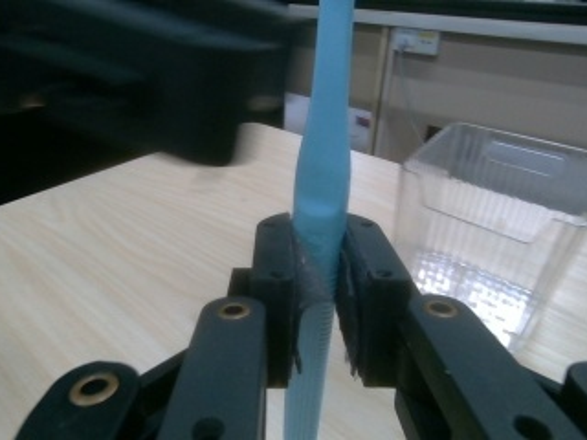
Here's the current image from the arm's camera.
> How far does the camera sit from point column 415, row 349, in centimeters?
About 6.8 cm
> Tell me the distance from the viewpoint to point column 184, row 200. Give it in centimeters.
About 43.1 cm
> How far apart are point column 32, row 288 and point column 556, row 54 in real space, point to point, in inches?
About 59.0 in
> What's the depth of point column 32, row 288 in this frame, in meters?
About 0.309 m
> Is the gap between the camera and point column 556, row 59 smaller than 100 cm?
No
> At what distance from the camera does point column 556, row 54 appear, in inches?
About 49.3 in
